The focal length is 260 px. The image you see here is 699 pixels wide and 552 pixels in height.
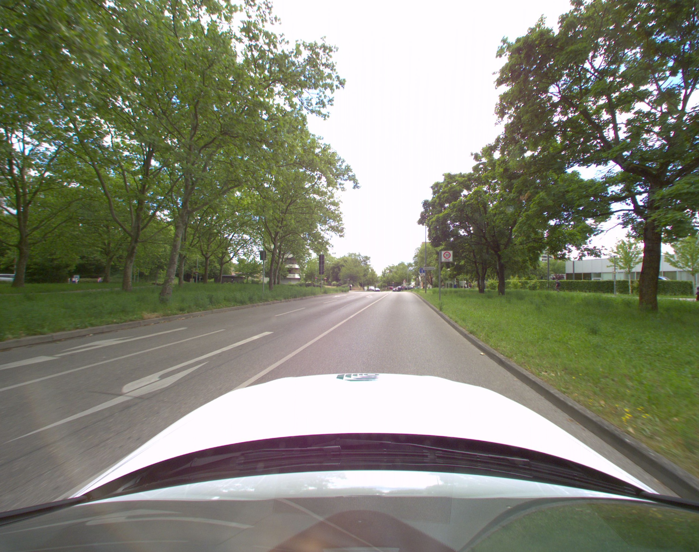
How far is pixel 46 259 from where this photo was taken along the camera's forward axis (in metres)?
33.3

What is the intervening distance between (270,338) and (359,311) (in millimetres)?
5601

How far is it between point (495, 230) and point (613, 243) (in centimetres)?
1257

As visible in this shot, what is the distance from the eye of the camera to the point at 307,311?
1206 cm

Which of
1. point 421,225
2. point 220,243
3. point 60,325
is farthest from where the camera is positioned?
point 220,243

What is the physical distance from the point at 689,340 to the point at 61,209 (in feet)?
119

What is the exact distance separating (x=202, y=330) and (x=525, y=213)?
446 inches

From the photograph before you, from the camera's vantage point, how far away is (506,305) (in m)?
11.5

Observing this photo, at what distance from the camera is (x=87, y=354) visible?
522 cm

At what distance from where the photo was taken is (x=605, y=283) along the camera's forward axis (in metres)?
29.5

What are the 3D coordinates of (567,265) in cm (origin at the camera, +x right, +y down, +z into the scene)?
(4726, -196, 5798)

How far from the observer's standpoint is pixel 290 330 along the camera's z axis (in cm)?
768

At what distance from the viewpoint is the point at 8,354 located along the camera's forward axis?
524 centimetres

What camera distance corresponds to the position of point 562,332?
19.0ft

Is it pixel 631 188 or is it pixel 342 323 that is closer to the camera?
pixel 342 323

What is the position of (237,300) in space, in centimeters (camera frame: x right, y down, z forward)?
(-605, 135, 1354)

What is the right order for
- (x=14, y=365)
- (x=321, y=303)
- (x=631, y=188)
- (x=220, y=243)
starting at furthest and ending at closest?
(x=220, y=243) > (x=321, y=303) > (x=631, y=188) > (x=14, y=365)

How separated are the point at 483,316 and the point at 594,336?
3.04 m

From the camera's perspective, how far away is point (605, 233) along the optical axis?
23.8 feet

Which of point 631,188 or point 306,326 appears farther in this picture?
point 631,188

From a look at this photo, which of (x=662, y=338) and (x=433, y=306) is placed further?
(x=433, y=306)

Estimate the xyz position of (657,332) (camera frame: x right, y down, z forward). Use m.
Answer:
(6.92, 1.30, 5.96)

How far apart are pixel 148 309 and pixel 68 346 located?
12.6 feet
